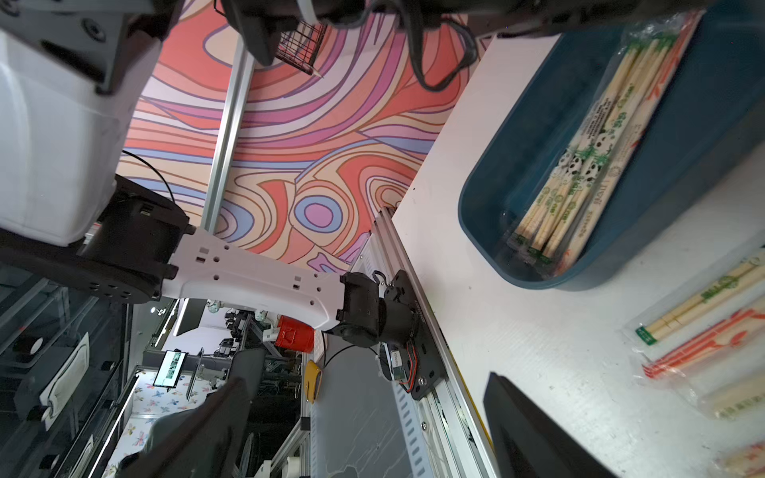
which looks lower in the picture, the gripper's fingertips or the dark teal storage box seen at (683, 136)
the gripper's fingertips

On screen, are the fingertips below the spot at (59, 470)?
no

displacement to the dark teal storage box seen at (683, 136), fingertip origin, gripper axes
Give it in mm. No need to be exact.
right 245 millimeters, up 61 millimeters and forward 162 millimeters

